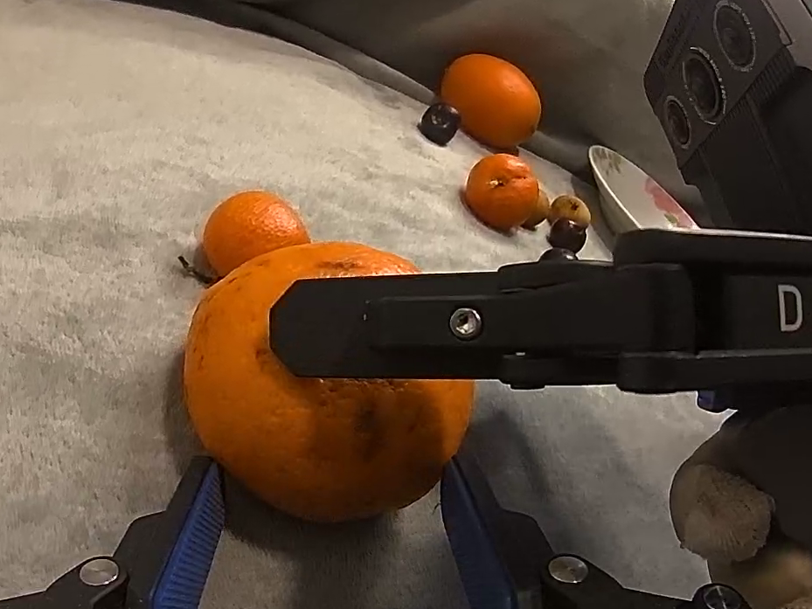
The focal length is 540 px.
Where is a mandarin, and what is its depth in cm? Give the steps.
Pixel: (502, 189)
Endpoints: (484, 156), (519, 229)
Size in the image = sqrt((519 - 484)^2 + (229 - 156)^2) = 81 px
Physical size ≈ 4.4 cm
Distance = focal length * physical size / size in the image = 540 * 4.4 / 81 = 29.3 cm
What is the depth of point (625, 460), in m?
0.205
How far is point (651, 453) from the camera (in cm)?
21.7
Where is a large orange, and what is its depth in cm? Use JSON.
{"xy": [308, 439], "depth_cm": 10.4}
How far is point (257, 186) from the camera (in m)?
0.216
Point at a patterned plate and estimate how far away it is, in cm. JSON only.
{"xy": [634, 193], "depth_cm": 43.2}
